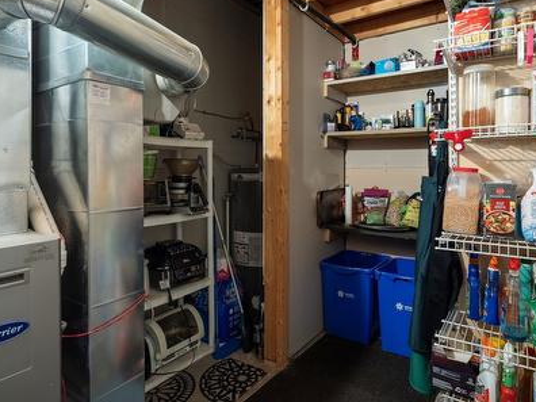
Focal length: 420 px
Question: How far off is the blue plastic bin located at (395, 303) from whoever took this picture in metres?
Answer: About 2.27 m.

